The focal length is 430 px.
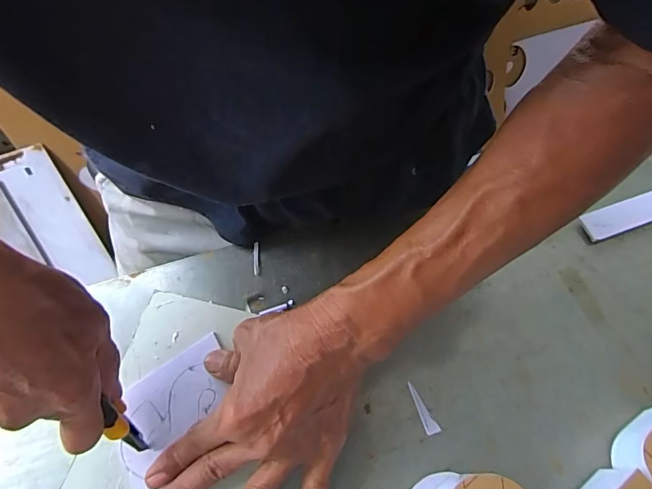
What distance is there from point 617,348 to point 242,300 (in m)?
0.32

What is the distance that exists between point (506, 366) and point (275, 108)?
271mm

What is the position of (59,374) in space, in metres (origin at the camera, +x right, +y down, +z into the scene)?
(-0.140, 0.069, 0.237)

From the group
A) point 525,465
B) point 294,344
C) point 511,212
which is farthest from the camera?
point 525,465

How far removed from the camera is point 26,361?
228 mm

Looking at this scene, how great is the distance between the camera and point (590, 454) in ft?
1.03

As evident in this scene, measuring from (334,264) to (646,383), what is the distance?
0.900ft

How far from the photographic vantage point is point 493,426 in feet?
1.07

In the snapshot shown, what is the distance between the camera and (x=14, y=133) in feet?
3.05

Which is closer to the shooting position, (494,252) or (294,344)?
(494,252)

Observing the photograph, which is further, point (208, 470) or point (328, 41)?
point (208, 470)

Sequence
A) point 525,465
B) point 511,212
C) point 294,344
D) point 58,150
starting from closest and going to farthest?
point 511,212 < point 294,344 < point 525,465 < point 58,150

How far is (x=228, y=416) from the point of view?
26.2cm

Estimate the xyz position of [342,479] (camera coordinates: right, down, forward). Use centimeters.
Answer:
(1.3, 17.1, 31.2)

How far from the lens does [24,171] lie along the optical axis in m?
0.96

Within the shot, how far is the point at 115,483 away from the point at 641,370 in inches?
16.27

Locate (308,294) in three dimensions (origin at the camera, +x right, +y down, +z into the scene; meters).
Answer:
(-0.015, 0.043, 0.371)

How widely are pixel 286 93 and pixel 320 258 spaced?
18.8 cm

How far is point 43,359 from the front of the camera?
9.14 inches

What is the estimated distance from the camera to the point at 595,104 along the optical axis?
214mm

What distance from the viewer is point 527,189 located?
22.6 cm

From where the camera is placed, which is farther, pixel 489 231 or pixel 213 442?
pixel 213 442

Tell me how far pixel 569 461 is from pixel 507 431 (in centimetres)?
4.9
